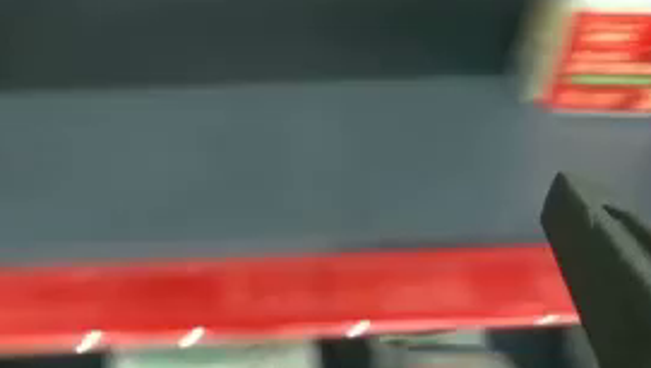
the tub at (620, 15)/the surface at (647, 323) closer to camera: the surface at (647, 323)
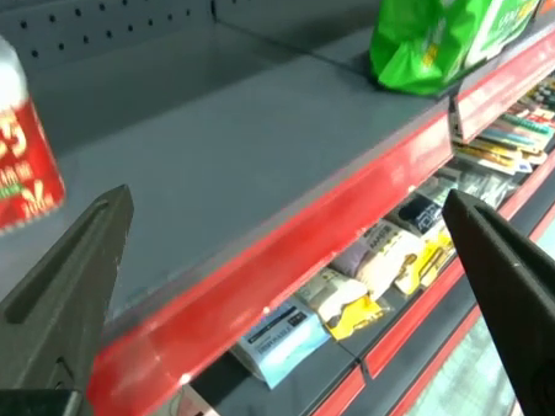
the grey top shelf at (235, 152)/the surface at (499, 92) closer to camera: the grey top shelf at (235, 152)
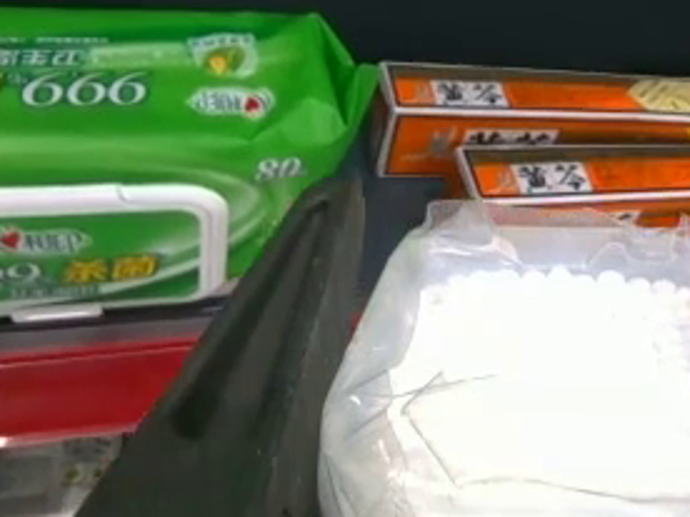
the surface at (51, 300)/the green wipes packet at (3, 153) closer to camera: the green wipes packet at (3, 153)
